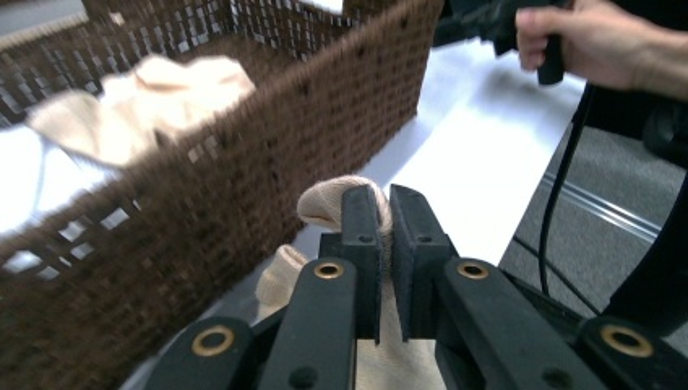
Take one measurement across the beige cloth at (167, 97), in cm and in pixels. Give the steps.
Real size ≈ 15.8 cm
Opposite edges: (57, 144), (240, 67)
Size in the image = √((240 − 57)² + (144 − 67)²) = 199 px
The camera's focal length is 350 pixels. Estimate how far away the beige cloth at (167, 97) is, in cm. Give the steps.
Depth = focal length × real size / size in the image = 350 × 15.8 / 199 = 27.8 cm
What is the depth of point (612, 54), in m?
0.30
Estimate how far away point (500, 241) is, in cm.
26.8
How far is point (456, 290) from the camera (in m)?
0.07
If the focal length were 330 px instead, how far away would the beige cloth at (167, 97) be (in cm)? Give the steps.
Depth = focal length × real size / size in the image = 330 × 15.8 / 199 = 26.2 cm
